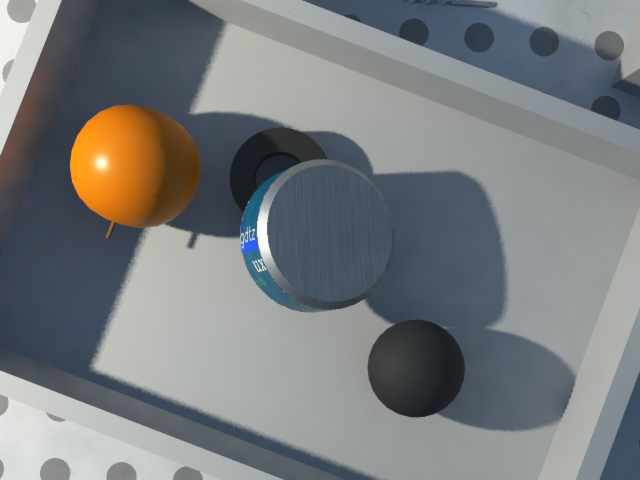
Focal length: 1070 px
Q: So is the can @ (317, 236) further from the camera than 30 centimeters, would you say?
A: yes
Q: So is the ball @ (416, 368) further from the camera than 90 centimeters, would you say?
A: no
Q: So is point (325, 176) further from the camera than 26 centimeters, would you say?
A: yes
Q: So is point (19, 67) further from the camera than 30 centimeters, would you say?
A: yes
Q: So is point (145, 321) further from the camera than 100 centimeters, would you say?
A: no
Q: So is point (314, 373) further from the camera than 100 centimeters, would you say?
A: no
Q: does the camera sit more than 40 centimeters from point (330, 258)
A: yes
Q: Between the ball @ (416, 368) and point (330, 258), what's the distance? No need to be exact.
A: 8 centimeters
